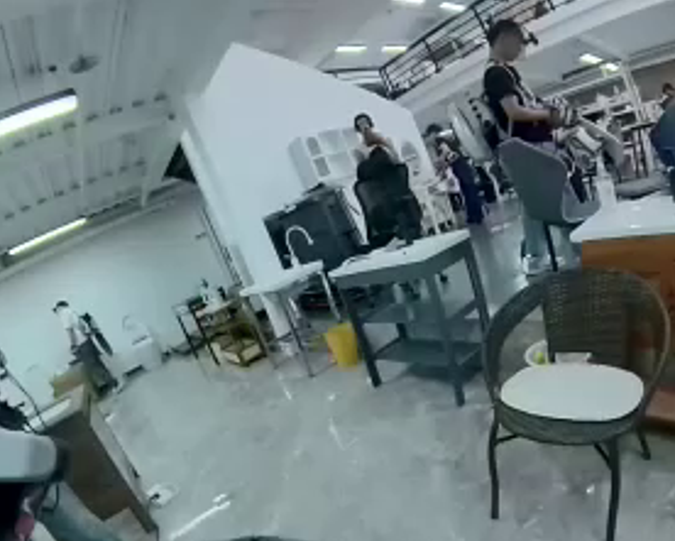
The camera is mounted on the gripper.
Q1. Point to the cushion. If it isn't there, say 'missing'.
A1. 571,392

